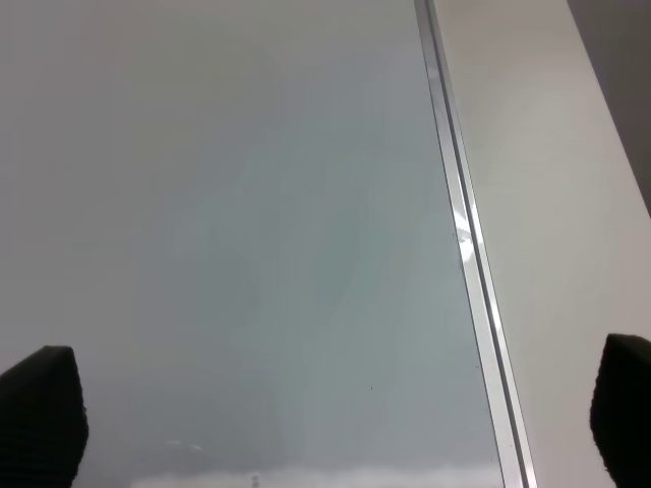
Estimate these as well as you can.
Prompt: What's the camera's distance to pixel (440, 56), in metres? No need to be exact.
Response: 0.52 m

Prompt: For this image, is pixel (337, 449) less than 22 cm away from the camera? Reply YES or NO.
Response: NO

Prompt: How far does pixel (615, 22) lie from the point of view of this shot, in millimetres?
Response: 718 mm

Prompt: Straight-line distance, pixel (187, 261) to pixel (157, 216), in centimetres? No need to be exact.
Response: 5 cm

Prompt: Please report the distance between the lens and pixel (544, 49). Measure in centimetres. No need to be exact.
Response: 54 cm

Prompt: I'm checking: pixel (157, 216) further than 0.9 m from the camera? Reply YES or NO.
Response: NO

